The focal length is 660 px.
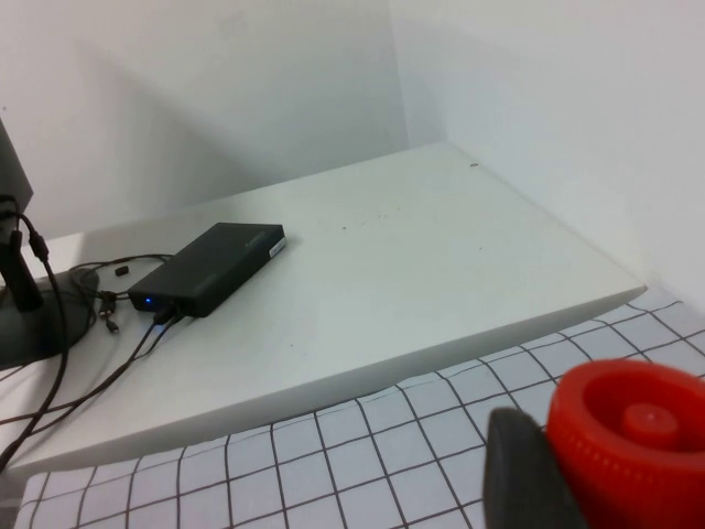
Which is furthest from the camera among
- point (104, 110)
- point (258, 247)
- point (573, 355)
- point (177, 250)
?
point (104, 110)

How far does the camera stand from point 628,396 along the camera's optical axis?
4.26 inches

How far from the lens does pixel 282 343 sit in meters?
0.706

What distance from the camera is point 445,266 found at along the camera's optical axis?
0.777 metres

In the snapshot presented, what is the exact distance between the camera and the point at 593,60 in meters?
0.639

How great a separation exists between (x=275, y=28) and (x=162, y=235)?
0.421 meters

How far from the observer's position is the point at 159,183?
126.7 cm

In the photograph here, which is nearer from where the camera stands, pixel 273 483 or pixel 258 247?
pixel 273 483

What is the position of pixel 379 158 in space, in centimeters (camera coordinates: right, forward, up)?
(6.2, 116.5, 20.1)

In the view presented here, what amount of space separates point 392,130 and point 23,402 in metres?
0.865

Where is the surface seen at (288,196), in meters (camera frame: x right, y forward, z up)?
(-0.093, 1.108, 0.127)

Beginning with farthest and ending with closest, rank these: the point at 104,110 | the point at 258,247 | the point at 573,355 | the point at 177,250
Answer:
1. the point at 104,110
2. the point at 177,250
3. the point at 258,247
4. the point at 573,355

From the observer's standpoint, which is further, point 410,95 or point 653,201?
point 410,95

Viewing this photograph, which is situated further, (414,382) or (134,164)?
(134,164)

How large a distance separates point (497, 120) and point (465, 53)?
0.123 m

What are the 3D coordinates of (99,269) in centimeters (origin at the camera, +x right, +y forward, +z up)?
(-36.4, 99.9, 0.5)

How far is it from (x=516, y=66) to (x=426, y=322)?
348 mm

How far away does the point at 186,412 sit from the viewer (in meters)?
0.633

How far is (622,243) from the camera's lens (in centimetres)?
67.2

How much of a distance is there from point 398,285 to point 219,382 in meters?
0.229

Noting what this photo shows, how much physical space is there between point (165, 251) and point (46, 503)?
1.695 feet

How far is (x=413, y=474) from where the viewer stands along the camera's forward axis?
488 millimetres

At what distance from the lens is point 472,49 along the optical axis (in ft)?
3.034
